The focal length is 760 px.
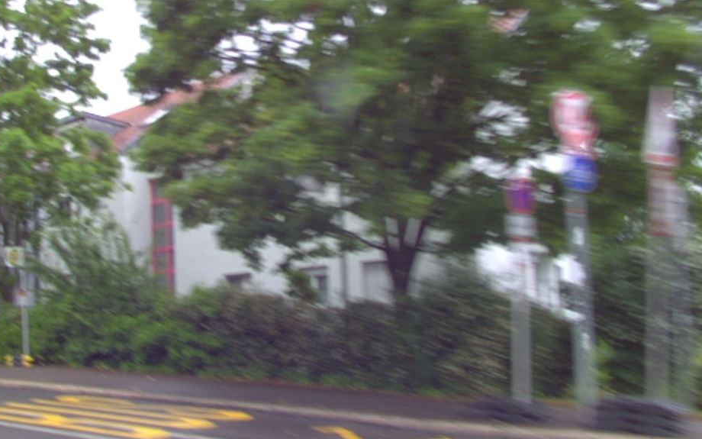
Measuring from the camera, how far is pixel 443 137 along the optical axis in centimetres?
1246

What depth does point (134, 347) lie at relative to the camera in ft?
45.6

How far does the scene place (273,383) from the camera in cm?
1227

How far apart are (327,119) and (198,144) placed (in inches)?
72.7

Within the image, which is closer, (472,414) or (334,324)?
(472,414)

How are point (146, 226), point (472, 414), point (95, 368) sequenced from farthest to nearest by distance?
1. point (146, 226)
2. point (95, 368)
3. point (472, 414)

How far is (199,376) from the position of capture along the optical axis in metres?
13.0

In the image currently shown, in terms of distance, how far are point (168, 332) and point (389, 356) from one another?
4356mm

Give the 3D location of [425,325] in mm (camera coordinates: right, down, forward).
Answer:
(1041, 1496, 11330)

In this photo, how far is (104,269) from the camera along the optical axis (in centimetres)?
1413

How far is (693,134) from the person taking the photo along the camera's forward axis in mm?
11435

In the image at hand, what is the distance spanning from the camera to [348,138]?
970 centimetres

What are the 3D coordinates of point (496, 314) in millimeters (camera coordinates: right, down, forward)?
(1935, 1275, 10936)

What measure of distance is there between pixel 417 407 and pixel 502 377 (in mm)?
1831

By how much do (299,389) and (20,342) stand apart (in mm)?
7980

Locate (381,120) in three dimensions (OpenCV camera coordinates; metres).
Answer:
(0.33, -1.17, 9.65)

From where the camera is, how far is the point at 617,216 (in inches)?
492

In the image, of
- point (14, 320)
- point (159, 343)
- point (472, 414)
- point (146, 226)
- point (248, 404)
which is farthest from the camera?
point (146, 226)

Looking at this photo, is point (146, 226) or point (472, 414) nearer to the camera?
point (472, 414)

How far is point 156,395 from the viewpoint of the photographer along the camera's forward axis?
35.1ft

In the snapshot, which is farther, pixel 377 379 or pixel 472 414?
pixel 377 379

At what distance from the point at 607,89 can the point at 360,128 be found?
2744mm

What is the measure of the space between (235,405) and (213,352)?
3408 mm
